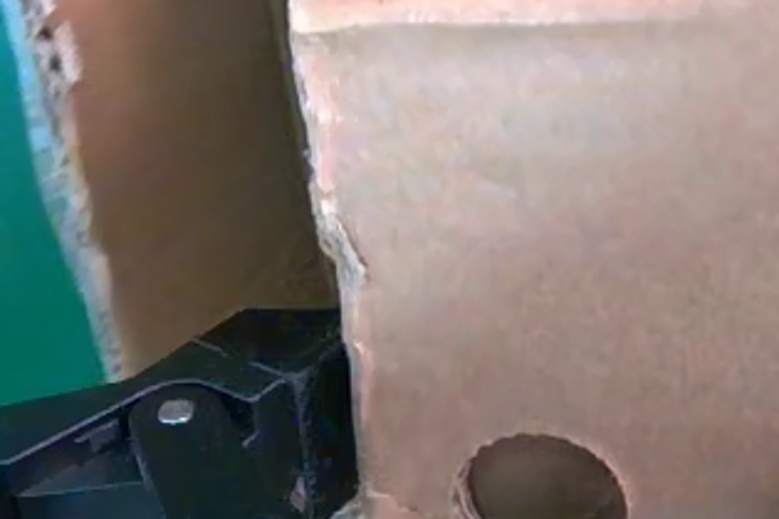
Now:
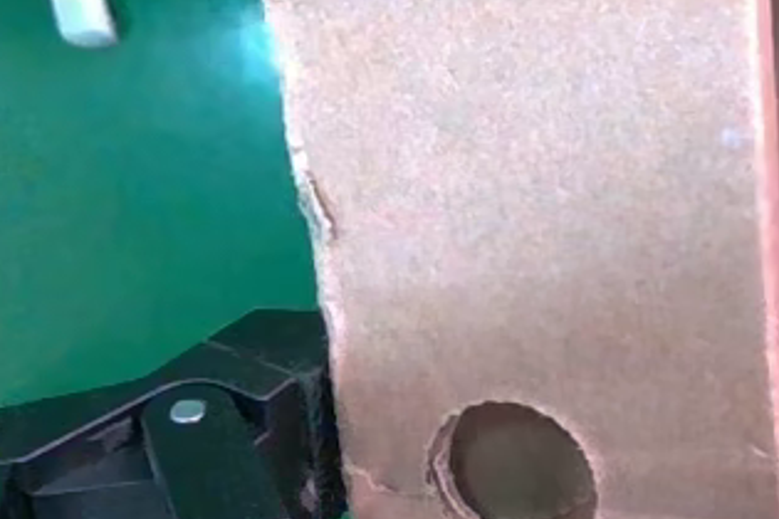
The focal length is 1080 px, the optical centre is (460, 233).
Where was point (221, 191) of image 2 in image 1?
out of view
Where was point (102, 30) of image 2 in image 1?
out of view
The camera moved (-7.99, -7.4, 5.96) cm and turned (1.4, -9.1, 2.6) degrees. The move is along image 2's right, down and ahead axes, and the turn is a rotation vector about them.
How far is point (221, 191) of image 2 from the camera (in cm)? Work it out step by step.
Same point in image 1: out of view, so can't triangulate
Depth ≈ 124.1 cm
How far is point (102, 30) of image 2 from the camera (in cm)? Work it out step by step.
Same point in image 1: out of view, so can't triangulate
Depth ≈ 119.3 cm
